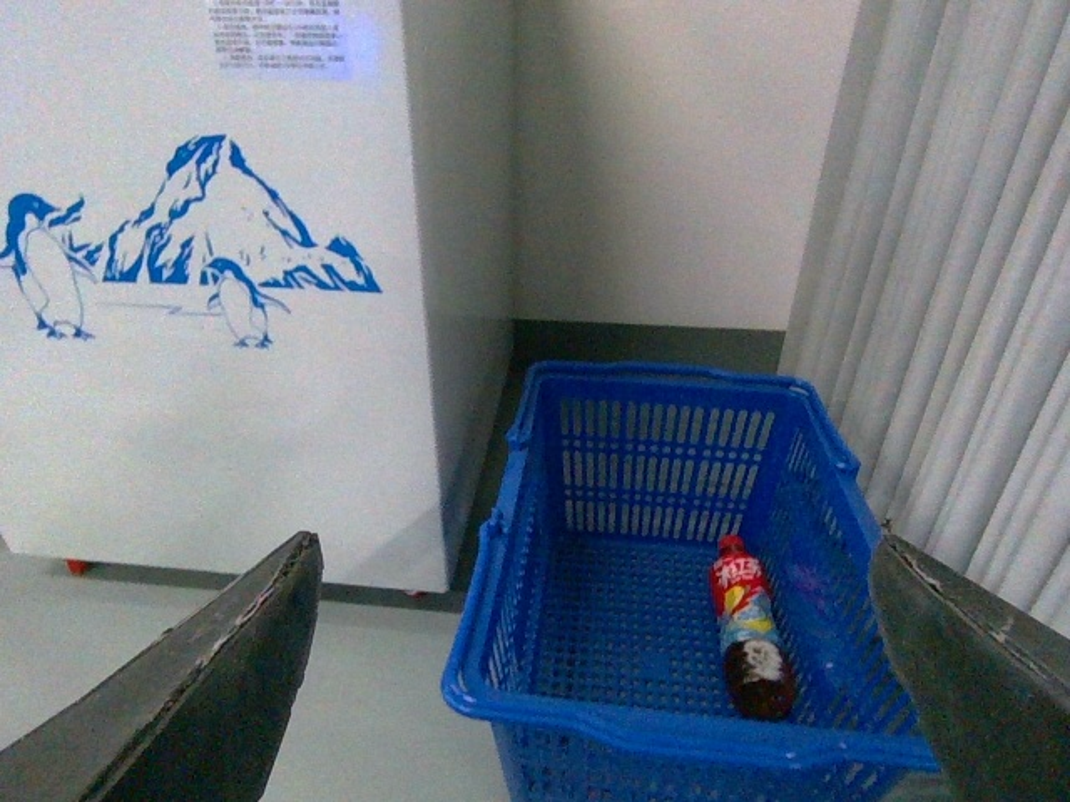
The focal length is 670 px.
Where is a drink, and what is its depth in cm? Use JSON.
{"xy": [748, 625], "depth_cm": 68.5}
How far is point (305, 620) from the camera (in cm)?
9.4
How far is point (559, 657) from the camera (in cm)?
72.1
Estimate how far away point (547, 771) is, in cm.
51.3
